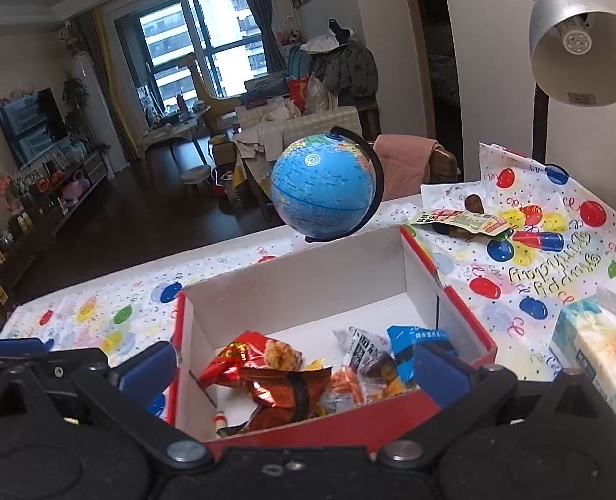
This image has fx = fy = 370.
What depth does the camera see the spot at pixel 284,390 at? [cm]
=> around 30.6 centimetres
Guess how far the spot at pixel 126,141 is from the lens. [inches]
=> around 172.9 inches
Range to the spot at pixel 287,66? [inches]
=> around 159.4 inches
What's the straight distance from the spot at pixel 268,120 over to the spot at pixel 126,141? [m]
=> around 3.136 metres
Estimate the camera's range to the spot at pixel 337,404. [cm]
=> around 33.9 centimetres
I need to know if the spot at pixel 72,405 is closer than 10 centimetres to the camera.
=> yep
